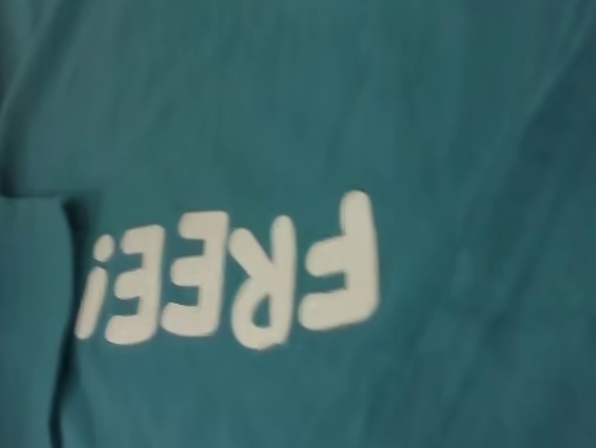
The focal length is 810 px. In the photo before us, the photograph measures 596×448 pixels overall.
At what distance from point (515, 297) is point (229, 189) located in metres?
0.141

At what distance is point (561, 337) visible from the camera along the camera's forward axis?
0.232 meters

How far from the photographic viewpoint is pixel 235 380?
311mm

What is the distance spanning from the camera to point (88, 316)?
0.386m

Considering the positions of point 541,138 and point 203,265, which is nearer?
point 541,138

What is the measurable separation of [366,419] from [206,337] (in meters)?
0.088

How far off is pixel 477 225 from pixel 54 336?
0.232m

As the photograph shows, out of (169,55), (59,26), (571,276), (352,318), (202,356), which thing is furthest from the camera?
(59,26)

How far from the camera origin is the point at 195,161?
0.363m

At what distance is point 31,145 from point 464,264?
0.297 metres

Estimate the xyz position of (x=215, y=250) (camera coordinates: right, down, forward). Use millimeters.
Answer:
(-35, 11, 339)

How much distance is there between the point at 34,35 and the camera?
1.627ft

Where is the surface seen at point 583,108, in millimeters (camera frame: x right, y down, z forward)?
(84, -34, 246)

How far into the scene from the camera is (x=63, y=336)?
1.292 ft

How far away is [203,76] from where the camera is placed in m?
0.375

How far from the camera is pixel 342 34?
0.322 metres

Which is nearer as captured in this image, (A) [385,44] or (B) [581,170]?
(B) [581,170]

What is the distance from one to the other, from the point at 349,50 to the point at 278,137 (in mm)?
44

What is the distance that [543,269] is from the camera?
24.1cm

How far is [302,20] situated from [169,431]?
0.178 metres

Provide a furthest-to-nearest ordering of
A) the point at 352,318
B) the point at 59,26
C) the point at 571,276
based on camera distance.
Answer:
the point at 59,26 > the point at 352,318 > the point at 571,276

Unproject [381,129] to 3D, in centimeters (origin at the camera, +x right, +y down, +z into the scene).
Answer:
(3.0, -3.4, 29.6)

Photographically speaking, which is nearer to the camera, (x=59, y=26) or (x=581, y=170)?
(x=581, y=170)
